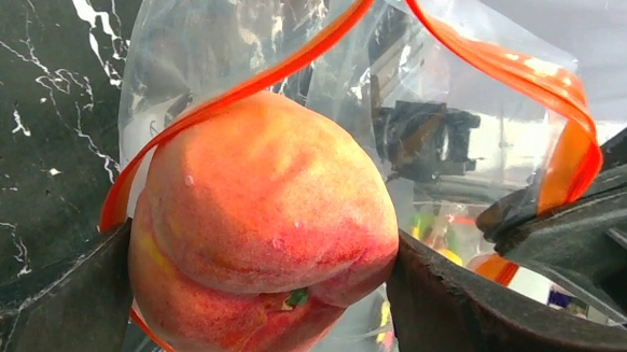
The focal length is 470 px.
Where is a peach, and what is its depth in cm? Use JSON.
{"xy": [263, 248], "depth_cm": 10.2}
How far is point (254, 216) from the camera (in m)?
0.102
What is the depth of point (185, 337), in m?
0.113
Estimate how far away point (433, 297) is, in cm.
9.8
